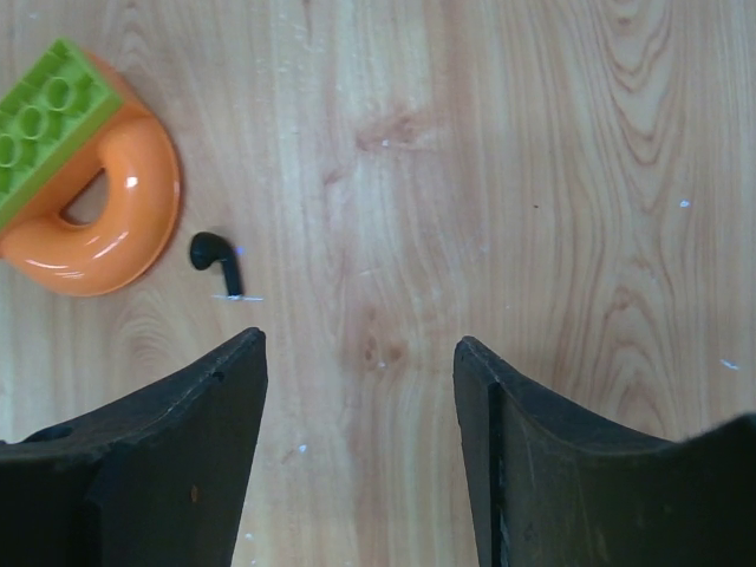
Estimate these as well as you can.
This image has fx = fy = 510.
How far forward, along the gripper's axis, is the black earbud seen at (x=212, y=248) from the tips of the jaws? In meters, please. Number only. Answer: 0.067
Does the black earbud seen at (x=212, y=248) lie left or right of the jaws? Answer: left
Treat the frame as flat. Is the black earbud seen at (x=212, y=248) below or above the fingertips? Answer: above
